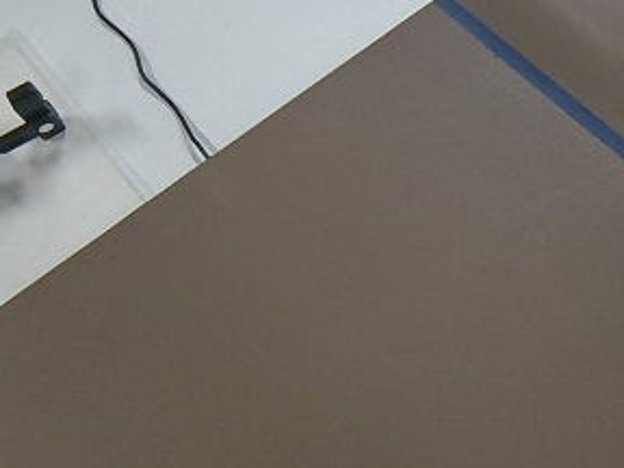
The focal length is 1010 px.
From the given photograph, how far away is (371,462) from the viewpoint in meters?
0.501

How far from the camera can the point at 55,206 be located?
767mm

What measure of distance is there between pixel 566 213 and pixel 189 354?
0.221m

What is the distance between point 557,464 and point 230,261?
0.719 feet

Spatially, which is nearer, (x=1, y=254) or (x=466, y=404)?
(x=466, y=404)

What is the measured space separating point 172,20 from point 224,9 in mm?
42

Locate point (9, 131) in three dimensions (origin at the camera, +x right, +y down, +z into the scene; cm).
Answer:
(-22.7, -7.6, 81.4)

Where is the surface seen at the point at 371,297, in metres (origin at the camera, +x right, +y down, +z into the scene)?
(0.032, 0.035, 0.551)

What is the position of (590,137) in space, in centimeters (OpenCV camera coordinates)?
(15.9, -5.6, 57.4)

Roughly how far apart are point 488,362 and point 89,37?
0.480m

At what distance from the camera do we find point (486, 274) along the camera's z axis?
1.781 ft

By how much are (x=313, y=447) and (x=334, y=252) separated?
11.6 cm

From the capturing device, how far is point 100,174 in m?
0.774

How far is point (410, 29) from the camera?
0.645 m

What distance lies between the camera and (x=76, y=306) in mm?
590

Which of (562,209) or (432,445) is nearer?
(432,445)

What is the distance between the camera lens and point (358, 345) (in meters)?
0.537

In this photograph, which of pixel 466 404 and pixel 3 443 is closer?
pixel 466 404

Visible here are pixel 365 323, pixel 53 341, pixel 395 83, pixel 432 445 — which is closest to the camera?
pixel 432 445

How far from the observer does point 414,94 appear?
0.618 metres

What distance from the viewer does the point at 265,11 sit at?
2.711 feet

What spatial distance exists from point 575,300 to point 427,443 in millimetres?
110

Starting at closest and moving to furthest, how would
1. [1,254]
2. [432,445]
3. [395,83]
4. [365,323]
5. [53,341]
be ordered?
[432,445] < [365,323] < [53,341] < [395,83] < [1,254]
